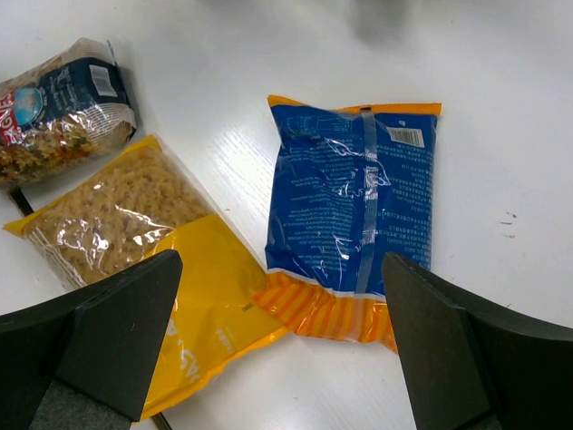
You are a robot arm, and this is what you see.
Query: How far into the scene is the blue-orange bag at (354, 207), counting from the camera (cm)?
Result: 32.6
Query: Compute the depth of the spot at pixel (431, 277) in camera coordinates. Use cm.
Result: 10.8
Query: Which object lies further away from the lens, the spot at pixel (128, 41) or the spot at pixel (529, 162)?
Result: spot at pixel (128, 41)
